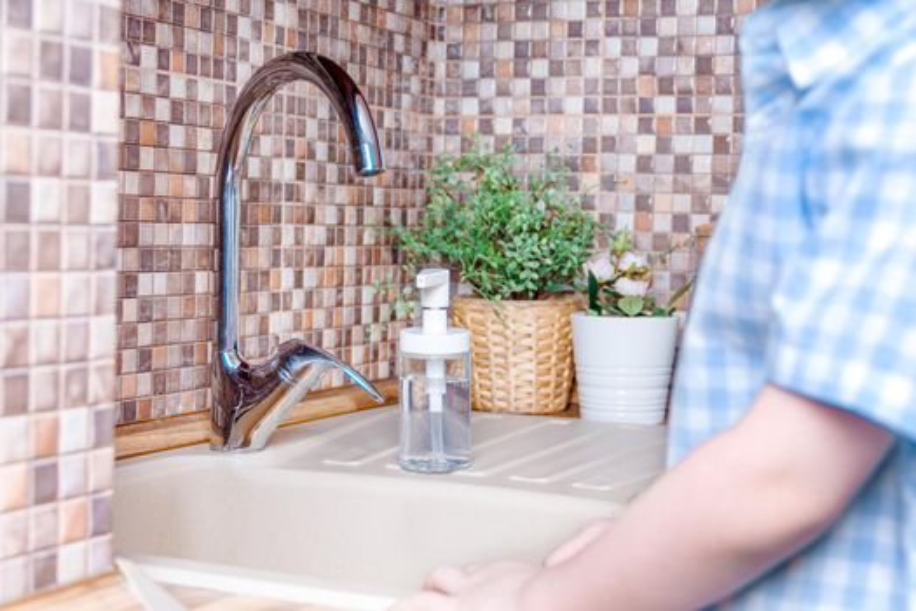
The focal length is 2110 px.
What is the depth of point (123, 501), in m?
1.688
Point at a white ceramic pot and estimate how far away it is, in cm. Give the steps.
Position in the image: (623, 367)
Edges: (616, 316), (630, 423)
Span in pixels = sqrt((630 - 616)^2 + (423 - 316)^2) = 108 px
Physical span: about 10.4 cm
Depth = focal length * physical span / span in pixels = 2110 * 10.4 / 108 = 203.2 cm
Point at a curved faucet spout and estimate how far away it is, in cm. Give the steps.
Position in the image: (292, 360)
Edges: (246, 447), (302, 53)
Span in pixels = sqrt((302 - 246)^2 + (447 - 53)^2) = 398 px
Physical span: about 33.9 cm
Depth = focal length * physical span / span in pixels = 2110 * 33.9 / 398 = 179.7 cm
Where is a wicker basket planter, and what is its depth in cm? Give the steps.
Position in the image: (519, 353)
Edges: (499, 304), (545, 412)
Span in pixels = sqrt((545 - 499)^2 + (412 - 304)^2) = 117 px
Physical span: about 11.6 cm
Depth = focal length * physical span / span in pixels = 2110 * 11.6 / 117 = 209.2 cm
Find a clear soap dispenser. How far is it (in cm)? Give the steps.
Position in the image: (435, 384)
Edges: (435, 269), (435, 472)
Span in pixels = 472 - 269 = 203 px
Physical span: about 17.6 cm
Depth = focal length * physical span / span in pixels = 2110 * 17.6 / 203 = 182.9 cm
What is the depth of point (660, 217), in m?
2.140
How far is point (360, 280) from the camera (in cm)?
209.1
